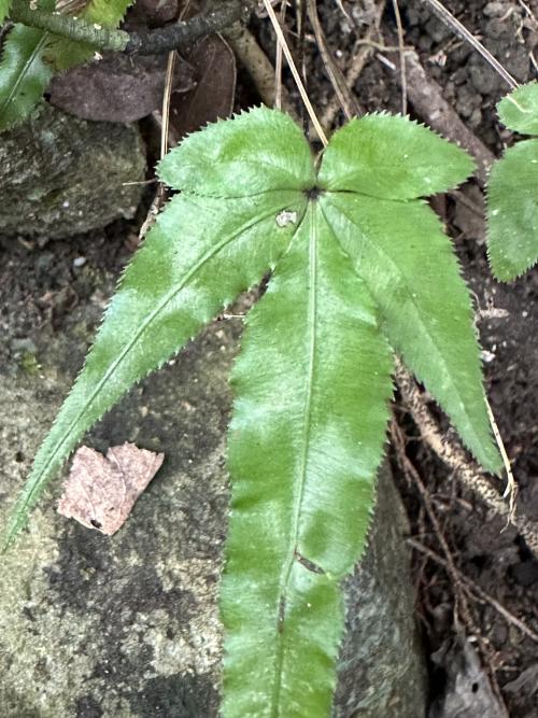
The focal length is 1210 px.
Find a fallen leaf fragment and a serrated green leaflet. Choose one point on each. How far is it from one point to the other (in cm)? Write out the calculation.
Fallen leaf fragment: pixel (117, 87), depth ≈ 31.3 cm
Serrated green leaflet: pixel (421, 304), depth ≈ 26.9 cm
Difference across the image ≈ 9.3 cm
Depth difference = 31.3 - 26.9 = 4.4 cm
Straight-line distance = sqrt(difference across the image^2 + depth difference^2) = sqrt(9.3^2 + 4.4^2) = 10.3 cm
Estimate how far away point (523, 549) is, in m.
0.354
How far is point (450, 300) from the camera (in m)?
0.268
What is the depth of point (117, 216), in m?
0.337
